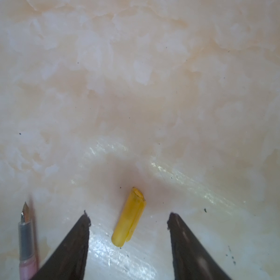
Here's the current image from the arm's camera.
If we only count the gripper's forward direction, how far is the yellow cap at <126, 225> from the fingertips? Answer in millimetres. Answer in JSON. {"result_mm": 21}
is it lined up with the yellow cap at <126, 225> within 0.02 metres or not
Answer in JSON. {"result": false}
